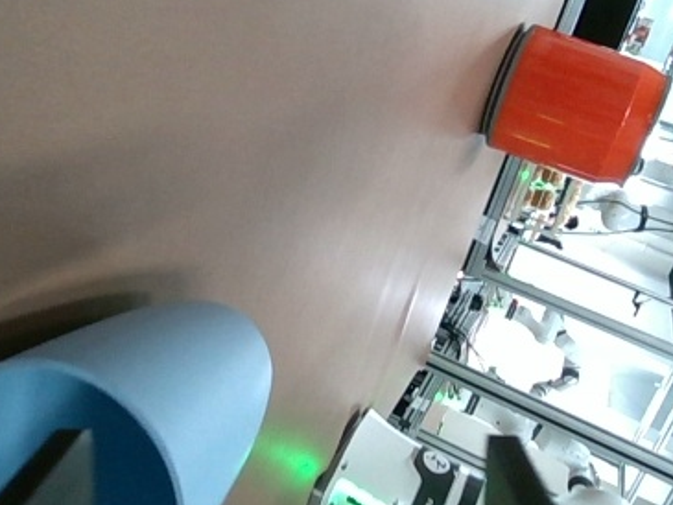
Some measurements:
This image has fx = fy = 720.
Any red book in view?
No.
Locate the cup and estimate the distance from the camera (metres).
column 117, row 467, 0.24 m
